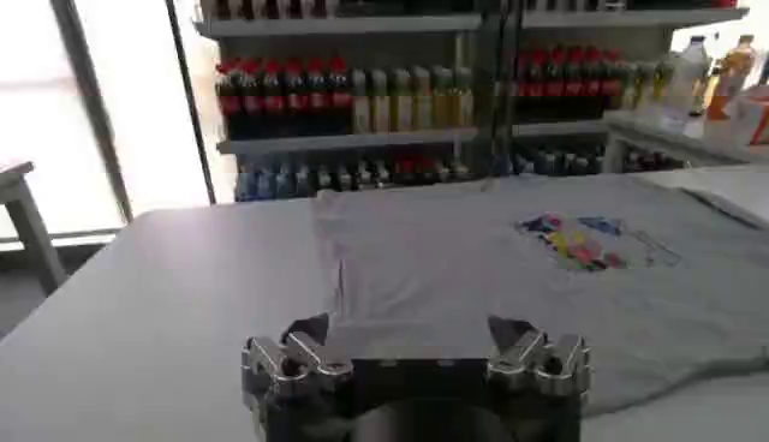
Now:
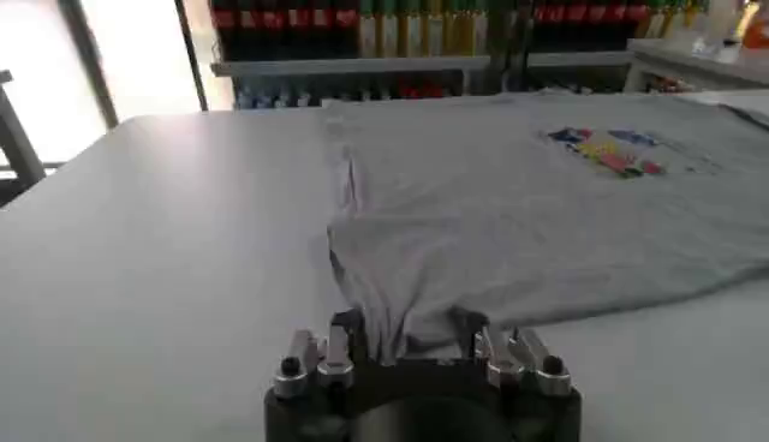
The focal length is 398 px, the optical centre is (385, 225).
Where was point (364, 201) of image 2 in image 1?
[351, 304]
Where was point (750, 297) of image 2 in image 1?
[696, 402]
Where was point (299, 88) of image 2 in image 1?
[299, 161]
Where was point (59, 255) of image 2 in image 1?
[72, 370]
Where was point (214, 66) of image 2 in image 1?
[219, 145]
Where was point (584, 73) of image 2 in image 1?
[568, 139]
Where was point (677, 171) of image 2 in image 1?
[638, 262]
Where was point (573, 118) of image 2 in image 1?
[548, 205]
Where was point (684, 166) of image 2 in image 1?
[645, 257]
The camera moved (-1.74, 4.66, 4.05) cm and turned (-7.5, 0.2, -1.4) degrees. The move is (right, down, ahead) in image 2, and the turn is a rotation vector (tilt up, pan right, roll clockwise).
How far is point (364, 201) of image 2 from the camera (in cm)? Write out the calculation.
In image 1: (351, 304)
Lens distortion: small
Without the rotation = (351, 304) rotated by (7.5, -0.2, 1.4) degrees = (349, 250)
Shift in y = 250 - 201 = 49 px
Pixels from centre = 250 - 225 = 25 px
Depth = (focal length · move down - pixels from centre · move ahead) / shift = (398 · 4.66 - 25 · 4.05) / 49 = (1854.68 - 101.25) / 49 = 1753.43 / 49 = 35.8 cm
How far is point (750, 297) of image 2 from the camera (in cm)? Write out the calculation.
In image 1: (696, 402)
Lens distortion: small
Without the rotation = (696, 402) rotated by (7.5, -0.2, 1.4) degrees = (675, 349)
Shift in x = 675 - 750 = -75 px
Pixels from centre = 675 - 385 = 290 px
Depth = (focal length · move right - pixels from centre · move ahead) / shift = (398 · (-1.74) - 290 · 4.05) / (-75) = (-692.52 - 1174.5) / (-75) = -1867.02 / (-75) = 24.9 cm
